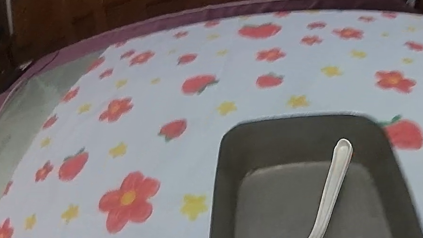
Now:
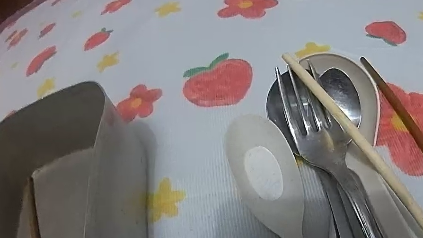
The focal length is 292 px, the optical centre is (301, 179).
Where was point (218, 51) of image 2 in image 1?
[393, 113]
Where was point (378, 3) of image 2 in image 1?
out of view
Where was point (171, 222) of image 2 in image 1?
hidden
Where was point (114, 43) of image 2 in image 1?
[294, 88]
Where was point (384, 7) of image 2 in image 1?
out of view
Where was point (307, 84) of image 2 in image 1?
out of view
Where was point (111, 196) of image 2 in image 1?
[399, 185]
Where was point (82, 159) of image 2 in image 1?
[312, 169]
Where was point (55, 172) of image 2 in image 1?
[280, 175]
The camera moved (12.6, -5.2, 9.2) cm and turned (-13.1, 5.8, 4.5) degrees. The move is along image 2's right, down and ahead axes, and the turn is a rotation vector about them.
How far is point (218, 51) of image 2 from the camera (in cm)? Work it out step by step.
Match in image 1: (393, 113)
Lens distortion: too large to triangulate
Depth by eye ≈ 20.1 cm
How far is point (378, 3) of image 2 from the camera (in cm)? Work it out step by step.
Match in image 1: out of view, so can't triangulate
Depth by eye ≈ 24.1 cm
